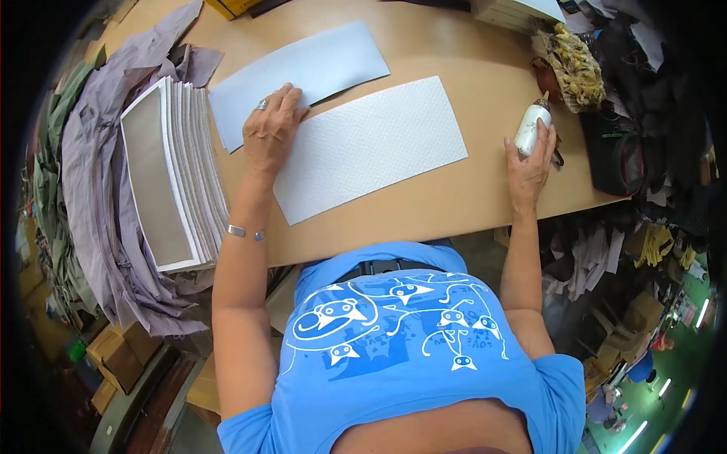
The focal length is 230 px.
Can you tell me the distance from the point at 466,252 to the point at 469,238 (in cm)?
8.4

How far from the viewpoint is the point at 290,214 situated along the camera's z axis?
1.073 ft

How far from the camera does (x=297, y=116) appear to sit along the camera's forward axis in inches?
10.24

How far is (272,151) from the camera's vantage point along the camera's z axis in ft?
0.783

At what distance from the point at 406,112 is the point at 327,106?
0.354 feet

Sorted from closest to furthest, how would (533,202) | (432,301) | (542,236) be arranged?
(432,301) < (533,202) < (542,236)

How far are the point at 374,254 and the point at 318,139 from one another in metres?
0.175

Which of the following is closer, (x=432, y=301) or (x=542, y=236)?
(x=432, y=301)

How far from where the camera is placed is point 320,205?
324 millimetres

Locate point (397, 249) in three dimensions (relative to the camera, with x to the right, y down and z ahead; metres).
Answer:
(0.035, 0.015, 0.315)

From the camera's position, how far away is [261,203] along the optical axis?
10.08 inches

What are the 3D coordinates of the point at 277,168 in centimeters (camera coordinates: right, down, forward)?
(-11.7, -8.6, 26.0)

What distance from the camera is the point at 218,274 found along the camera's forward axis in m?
0.243

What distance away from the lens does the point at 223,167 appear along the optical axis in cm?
30.3

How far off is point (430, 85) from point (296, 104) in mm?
185

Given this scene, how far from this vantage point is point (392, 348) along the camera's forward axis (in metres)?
0.180

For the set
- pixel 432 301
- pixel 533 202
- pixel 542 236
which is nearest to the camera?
pixel 432 301

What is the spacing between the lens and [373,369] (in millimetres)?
168

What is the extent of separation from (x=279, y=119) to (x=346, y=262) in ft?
0.666

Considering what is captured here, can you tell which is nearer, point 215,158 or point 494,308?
point 494,308

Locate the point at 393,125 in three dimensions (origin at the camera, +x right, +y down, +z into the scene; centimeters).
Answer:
(2.9, -15.5, 29.0)

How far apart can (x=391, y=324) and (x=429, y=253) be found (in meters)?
0.157
